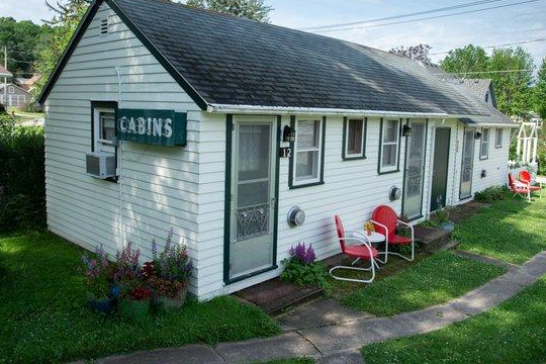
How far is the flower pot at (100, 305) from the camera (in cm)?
569.1
